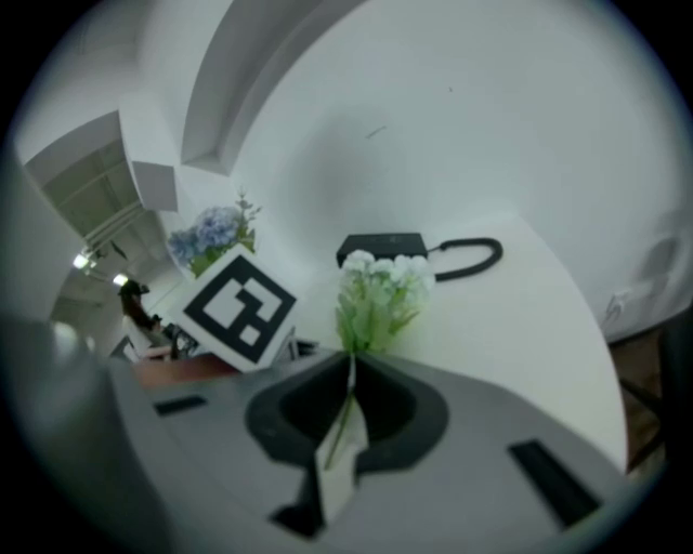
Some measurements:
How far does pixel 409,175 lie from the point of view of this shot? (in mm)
313 mm
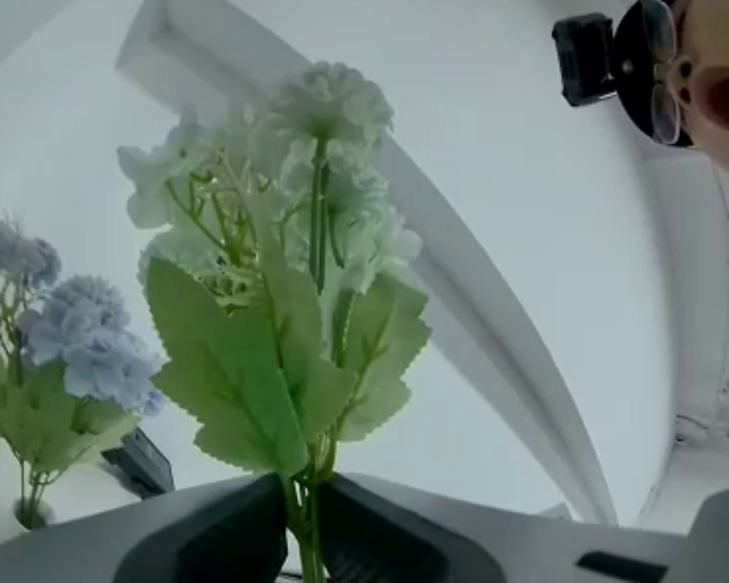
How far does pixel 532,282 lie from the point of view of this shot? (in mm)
613 mm
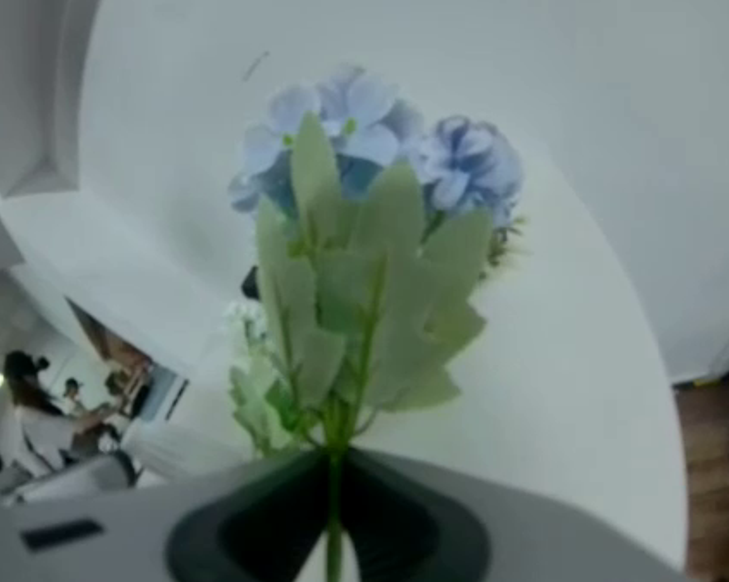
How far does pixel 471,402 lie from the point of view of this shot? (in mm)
156 mm
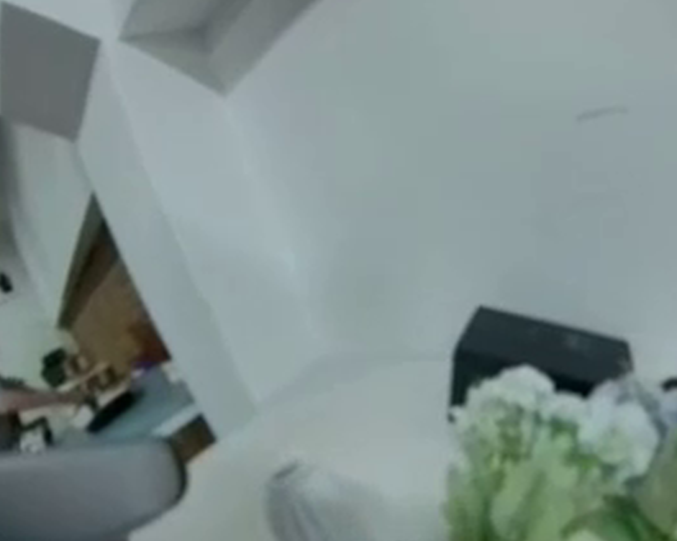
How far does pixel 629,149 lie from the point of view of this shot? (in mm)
327 mm
